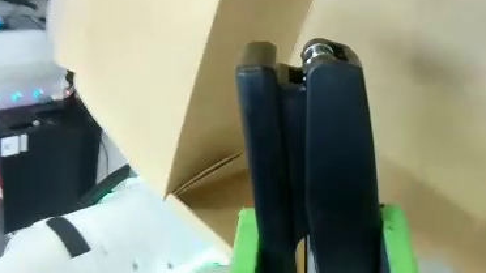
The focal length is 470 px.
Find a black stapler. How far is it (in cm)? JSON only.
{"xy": [323, 145], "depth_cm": 11.9}
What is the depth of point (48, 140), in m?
1.81
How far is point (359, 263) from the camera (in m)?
0.13
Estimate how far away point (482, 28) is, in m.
0.24
